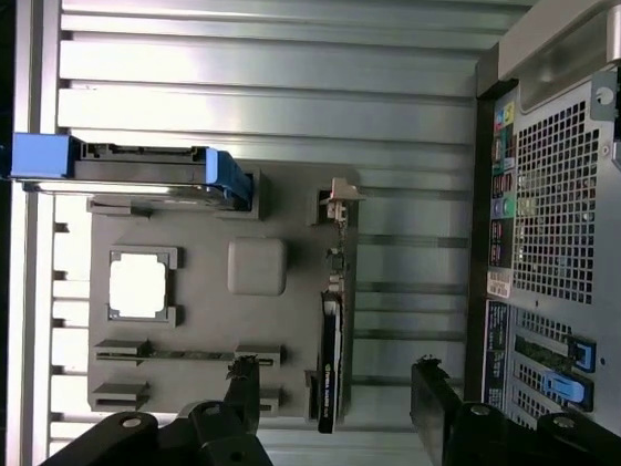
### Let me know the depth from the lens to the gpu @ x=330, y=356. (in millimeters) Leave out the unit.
283

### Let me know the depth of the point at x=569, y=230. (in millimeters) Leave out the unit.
249

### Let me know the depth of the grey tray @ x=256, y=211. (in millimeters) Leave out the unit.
320

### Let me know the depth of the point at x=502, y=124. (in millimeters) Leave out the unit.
338

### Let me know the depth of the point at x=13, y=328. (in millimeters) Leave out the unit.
361

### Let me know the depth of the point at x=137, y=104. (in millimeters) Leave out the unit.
366

